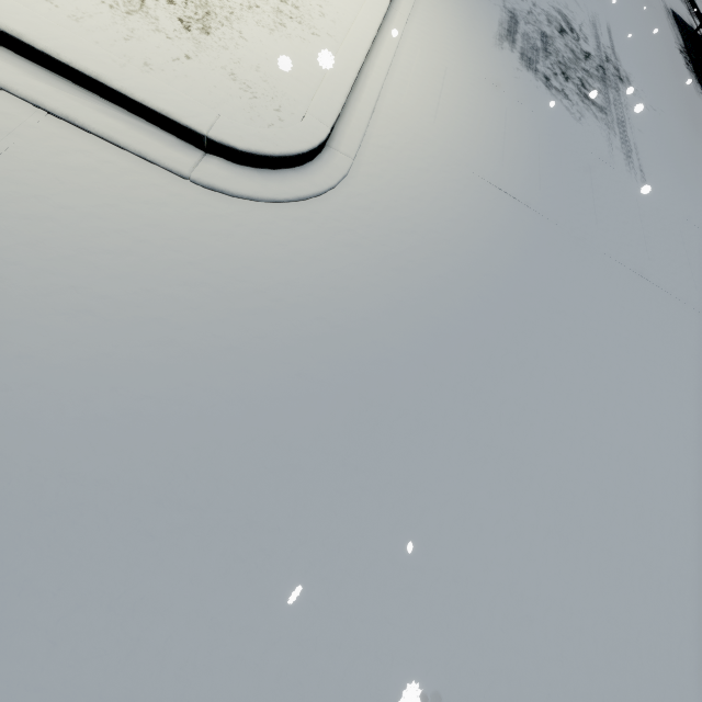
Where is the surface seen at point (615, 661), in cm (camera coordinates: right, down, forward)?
(261, 307, 346)

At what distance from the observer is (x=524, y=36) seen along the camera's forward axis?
8617 mm

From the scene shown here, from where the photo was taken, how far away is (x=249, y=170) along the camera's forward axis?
379 cm

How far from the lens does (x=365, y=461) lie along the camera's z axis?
3207 millimetres

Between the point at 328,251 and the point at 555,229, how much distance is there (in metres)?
4.33

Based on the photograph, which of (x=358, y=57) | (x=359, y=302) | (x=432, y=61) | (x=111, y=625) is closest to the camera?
(x=111, y=625)

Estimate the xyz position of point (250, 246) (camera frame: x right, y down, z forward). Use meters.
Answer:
(-1.01, -1.06, 3.55)

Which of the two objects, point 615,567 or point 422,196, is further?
point 422,196

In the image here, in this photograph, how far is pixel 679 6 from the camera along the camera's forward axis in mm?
19297

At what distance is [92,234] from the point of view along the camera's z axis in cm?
300

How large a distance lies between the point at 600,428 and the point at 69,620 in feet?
18.3

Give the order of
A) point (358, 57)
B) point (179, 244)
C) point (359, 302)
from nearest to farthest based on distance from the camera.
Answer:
1. point (179, 244)
2. point (359, 302)
3. point (358, 57)

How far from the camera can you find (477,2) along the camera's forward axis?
8.23 m

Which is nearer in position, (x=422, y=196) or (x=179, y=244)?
(x=179, y=244)

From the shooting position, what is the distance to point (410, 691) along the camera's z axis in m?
1.67

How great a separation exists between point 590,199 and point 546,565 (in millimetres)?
6671

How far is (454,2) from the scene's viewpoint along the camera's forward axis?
25.3 feet

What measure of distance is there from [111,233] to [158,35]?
2413mm

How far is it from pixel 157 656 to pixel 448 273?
14.7 feet

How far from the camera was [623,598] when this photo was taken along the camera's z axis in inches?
149

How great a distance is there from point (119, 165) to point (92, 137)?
360 mm

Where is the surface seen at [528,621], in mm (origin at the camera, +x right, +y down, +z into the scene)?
(1644, 2510, 3258)
